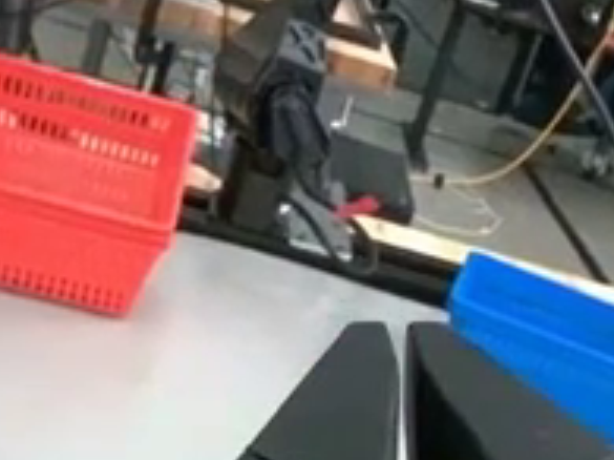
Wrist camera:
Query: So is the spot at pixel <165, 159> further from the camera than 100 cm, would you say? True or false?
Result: false
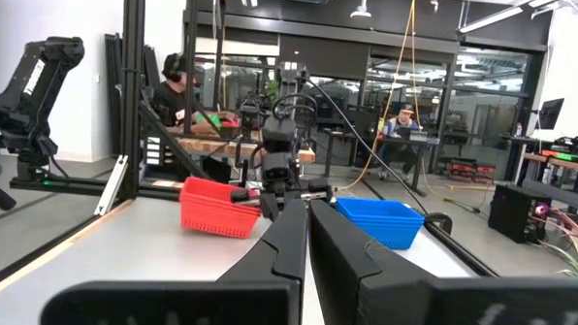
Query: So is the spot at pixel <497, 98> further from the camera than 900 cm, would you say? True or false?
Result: false
